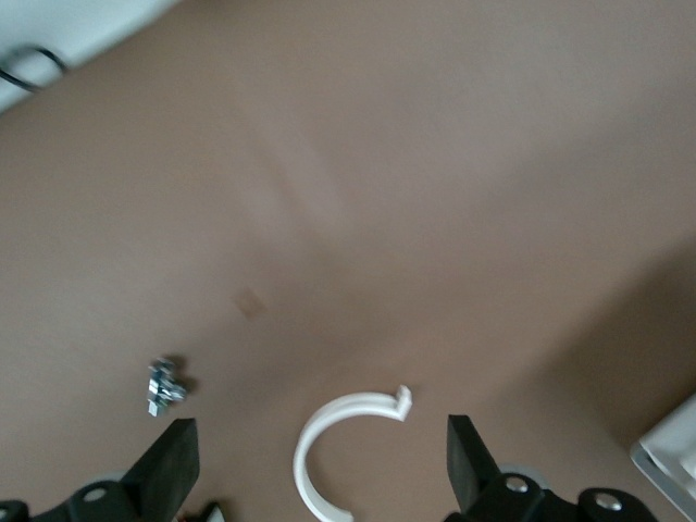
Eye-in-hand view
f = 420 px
The spot at pixel (468,240) appears at a camera distance of 43.0 centimetres.
A string stretched from the spot at pixel (561,404) to the spot at pixel (368,152) would measure 34.3 centimetres.
The distance between the lens and the spot at pixel (561,404) is 46.1 centimetres.
The distance of the spot at pixel (94,87) from the spot at pixel (290,150) is about 20.1 centimetres.
